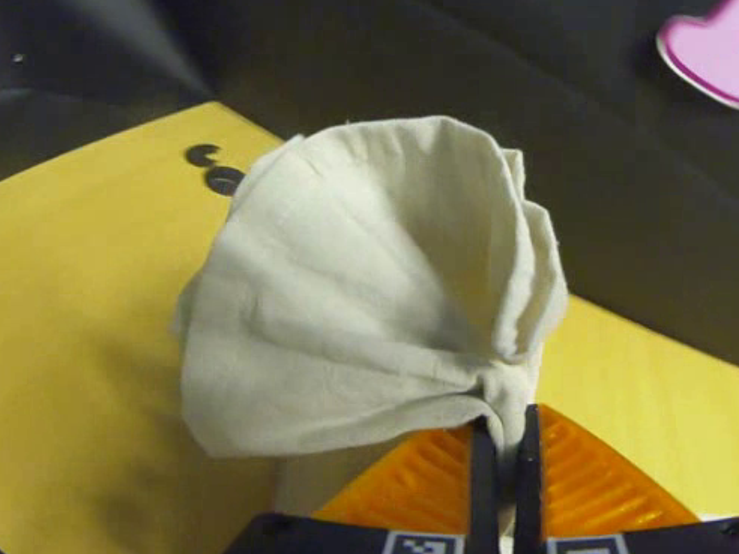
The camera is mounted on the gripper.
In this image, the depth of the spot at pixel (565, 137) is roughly 391mm.
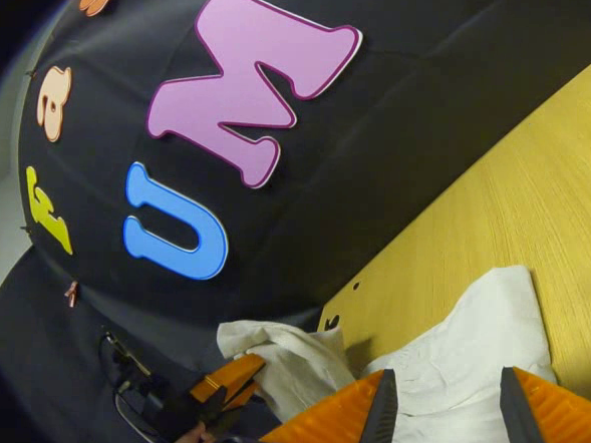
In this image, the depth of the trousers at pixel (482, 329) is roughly 255mm.
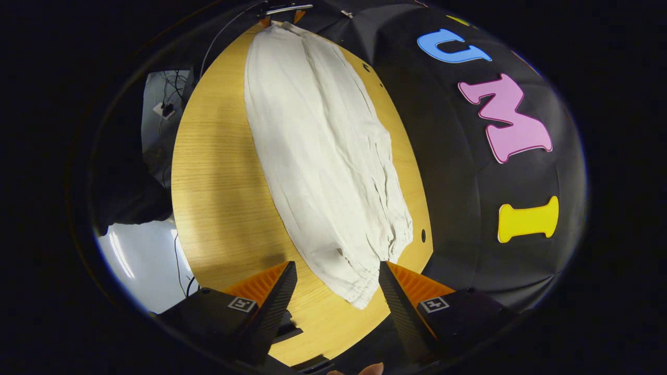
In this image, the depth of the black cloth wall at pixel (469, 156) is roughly 524mm.
